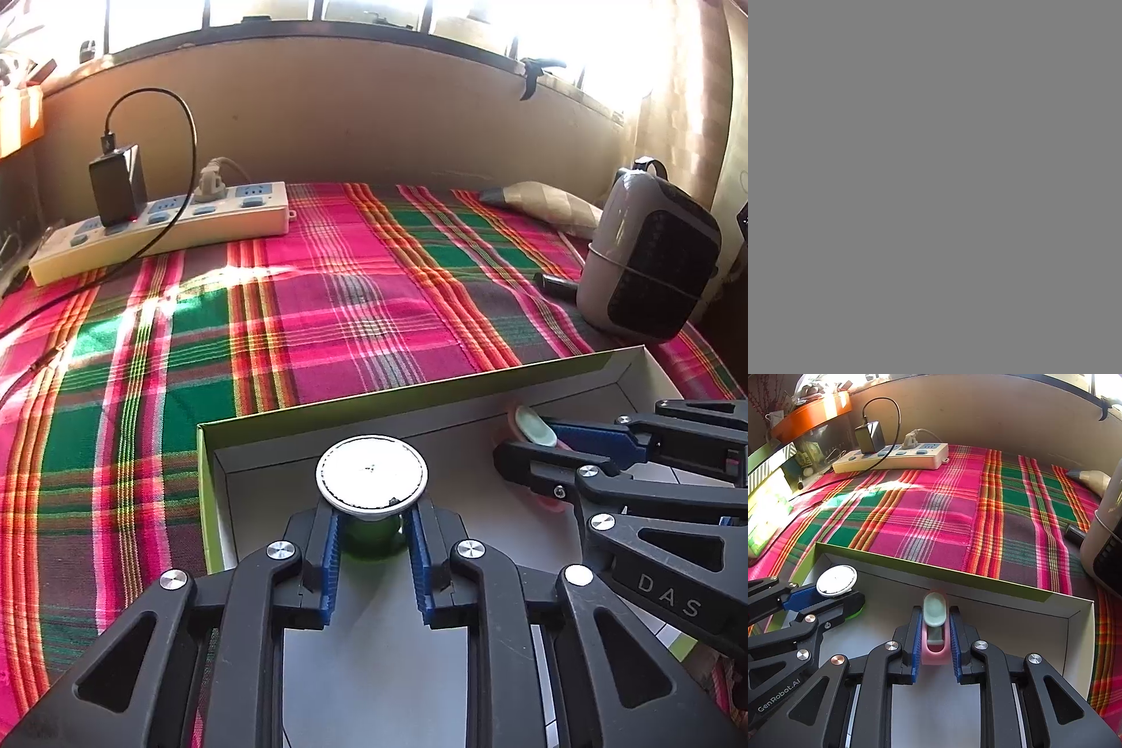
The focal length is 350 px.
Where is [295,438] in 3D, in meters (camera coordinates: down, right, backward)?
(0.024, -0.029, -0.128)

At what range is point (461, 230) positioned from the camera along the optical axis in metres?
0.326

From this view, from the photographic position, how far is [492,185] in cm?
48.0

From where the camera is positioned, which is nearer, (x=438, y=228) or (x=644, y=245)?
(x=644, y=245)

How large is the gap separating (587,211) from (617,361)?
29.7 centimetres

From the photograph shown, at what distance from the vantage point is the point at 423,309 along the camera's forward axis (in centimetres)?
22.2

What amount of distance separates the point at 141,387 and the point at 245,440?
8.6 cm

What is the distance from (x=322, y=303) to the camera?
0.213m

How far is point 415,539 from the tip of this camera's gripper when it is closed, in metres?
0.045

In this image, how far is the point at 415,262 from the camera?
26.7cm

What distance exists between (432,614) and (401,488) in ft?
0.138

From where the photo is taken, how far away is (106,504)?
0.370 ft

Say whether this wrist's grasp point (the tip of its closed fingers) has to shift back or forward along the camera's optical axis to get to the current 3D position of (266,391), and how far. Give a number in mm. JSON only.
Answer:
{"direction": "forward", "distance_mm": 34}

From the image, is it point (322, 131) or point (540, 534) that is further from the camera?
point (322, 131)

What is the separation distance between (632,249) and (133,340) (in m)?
0.325

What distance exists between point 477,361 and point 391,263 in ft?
0.363

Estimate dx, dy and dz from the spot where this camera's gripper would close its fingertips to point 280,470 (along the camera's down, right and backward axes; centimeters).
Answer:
(-0.3, -3.7, -0.7)

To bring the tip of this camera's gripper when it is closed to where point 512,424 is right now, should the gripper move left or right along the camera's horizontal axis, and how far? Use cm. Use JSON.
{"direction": "right", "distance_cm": 5.9}

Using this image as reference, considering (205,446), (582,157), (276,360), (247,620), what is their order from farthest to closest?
(582,157) → (276,360) → (205,446) → (247,620)

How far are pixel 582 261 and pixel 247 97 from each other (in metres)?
0.442

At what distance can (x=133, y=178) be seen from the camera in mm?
215

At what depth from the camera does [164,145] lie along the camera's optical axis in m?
0.322

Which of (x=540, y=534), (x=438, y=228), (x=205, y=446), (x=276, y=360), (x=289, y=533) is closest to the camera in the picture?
(x=289, y=533)

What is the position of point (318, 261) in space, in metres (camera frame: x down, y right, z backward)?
(-0.083, -0.040, -0.248)

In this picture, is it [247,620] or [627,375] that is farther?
[627,375]

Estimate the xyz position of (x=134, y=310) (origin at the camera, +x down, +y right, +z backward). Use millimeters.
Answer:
(-44, -159, -195)

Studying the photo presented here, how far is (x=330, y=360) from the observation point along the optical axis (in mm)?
183
